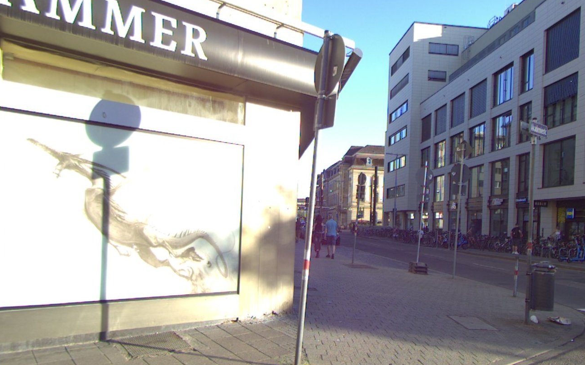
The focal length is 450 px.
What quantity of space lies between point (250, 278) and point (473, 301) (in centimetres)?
506

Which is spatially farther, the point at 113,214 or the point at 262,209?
the point at 262,209

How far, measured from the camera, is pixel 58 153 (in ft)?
15.9

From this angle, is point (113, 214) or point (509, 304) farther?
point (509, 304)

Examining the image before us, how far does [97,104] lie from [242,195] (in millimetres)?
2061

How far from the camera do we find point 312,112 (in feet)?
15.0

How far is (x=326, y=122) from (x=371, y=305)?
425 centimetres

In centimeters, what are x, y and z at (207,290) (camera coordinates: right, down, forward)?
(-111, 136, 576)

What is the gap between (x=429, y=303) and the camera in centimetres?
814

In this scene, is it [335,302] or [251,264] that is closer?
[251,264]

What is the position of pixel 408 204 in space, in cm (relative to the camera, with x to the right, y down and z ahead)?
(1723, 323, 6571)

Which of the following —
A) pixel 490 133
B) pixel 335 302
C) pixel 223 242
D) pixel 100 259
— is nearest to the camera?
pixel 100 259

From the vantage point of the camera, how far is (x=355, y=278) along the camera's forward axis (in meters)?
10.8

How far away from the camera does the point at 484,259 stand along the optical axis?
827 inches

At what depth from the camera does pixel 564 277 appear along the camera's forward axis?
14.0 meters

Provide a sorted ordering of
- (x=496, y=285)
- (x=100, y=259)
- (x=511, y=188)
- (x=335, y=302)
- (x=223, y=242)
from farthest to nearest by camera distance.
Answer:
(x=511, y=188), (x=496, y=285), (x=335, y=302), (x=223, y=242), (x=100, y=259)

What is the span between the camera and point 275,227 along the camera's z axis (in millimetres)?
6424

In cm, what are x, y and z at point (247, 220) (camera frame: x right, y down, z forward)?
(-62, 51, 614)

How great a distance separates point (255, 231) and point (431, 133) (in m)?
58.7

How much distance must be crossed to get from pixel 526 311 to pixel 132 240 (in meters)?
7.01

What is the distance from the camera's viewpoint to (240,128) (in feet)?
19.7

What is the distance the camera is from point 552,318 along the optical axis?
7.31m

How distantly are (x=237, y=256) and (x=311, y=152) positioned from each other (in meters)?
2.19
